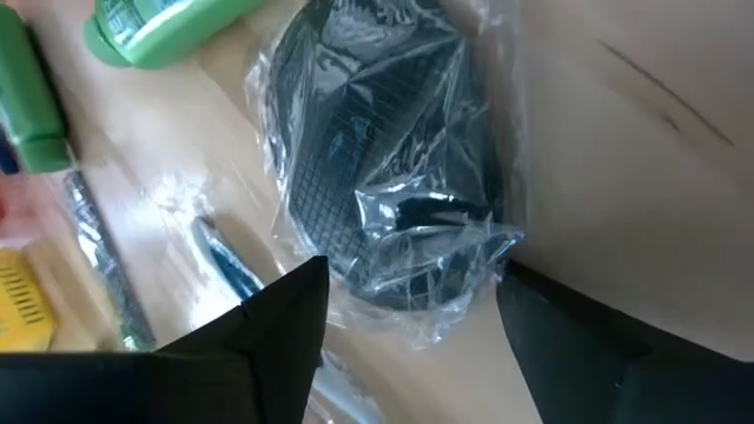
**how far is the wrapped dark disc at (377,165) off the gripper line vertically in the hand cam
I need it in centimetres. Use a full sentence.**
Relative to where the jaws point in the wrist view, the wrapped dark disc at (377,165) is 3.2 cm up.

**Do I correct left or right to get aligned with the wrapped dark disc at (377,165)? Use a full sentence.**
Horizontally, the wrapped dark disc at (377,165) is offset from the gripper to the left.

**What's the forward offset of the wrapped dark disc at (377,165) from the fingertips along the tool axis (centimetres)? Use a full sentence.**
Measured along the approach axis, the fingertips are short of the wrapped dark disc at (377,165) by 1.0 cm.

